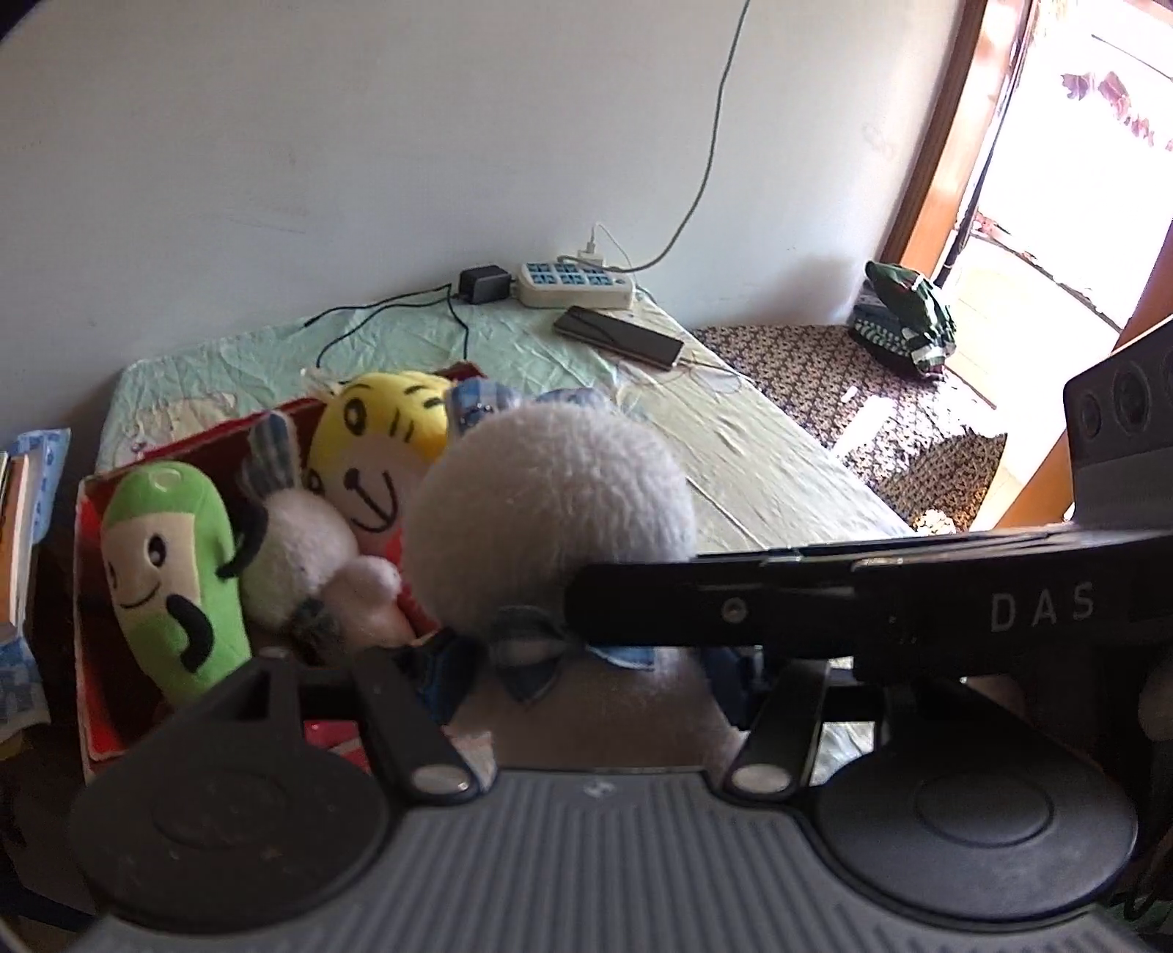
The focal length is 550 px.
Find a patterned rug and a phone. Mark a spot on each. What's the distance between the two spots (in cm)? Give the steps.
Patterned rug: at (844, 396), depth ≈ 100.3 cm
Phone: at (620, 338), depth ≈ 70.1 cm
Gap in the image plane ≈ 45.5 cm
Depth gap = 100.3 - 70.1 = 30.2 cm
Straight-line distance = √(gap in the image plane² + depth gap²) = √(45.5² + 30.2²) = 54.6 cm
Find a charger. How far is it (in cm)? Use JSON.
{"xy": [484, 284], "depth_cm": 71.4}
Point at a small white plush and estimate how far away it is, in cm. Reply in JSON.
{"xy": [301, 550], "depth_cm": 23.6}
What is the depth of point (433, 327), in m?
0.666
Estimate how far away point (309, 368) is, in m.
0.559
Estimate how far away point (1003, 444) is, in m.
1.109
